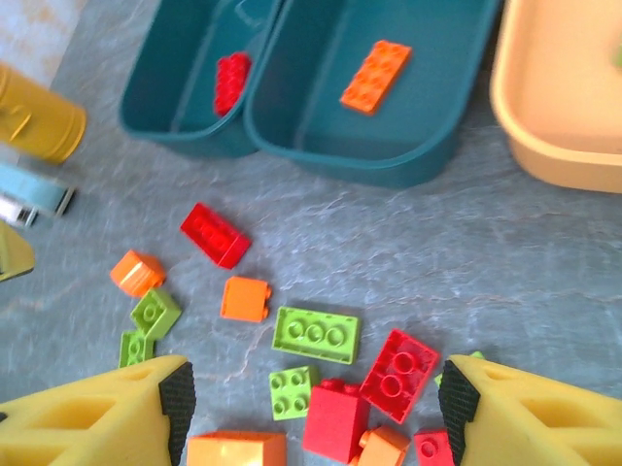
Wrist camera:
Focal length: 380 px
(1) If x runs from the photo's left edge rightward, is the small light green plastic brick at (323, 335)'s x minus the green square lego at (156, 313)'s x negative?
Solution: no
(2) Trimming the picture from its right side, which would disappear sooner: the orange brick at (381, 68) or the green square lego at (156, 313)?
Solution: the orange brick
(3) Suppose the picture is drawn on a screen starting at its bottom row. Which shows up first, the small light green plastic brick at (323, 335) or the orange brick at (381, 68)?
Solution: the small light green plastic brick
